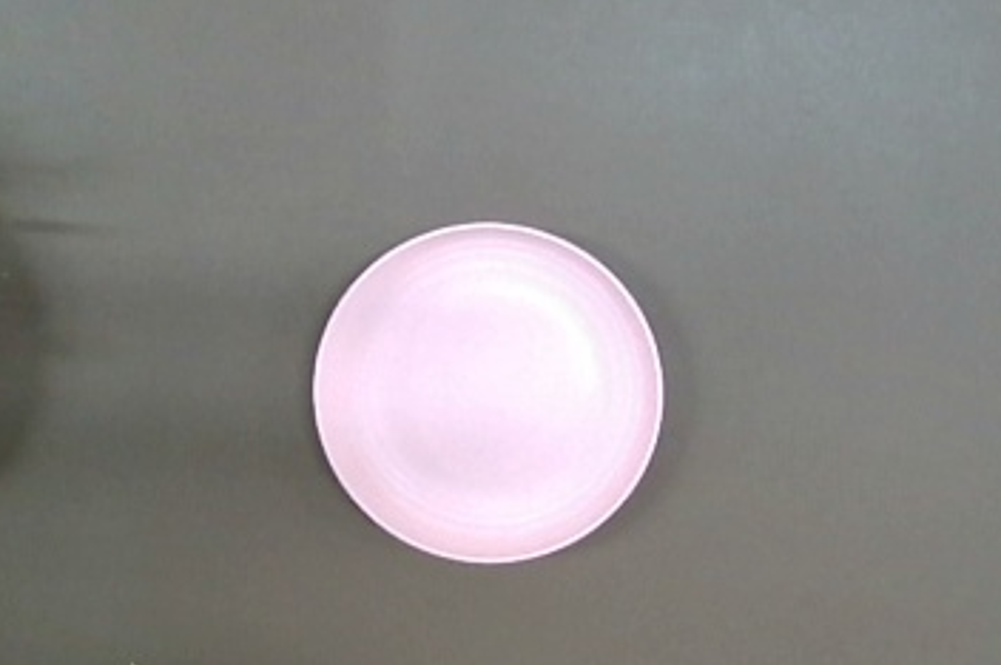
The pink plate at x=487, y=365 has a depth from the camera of 64cm.
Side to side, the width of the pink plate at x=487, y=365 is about 20cm.
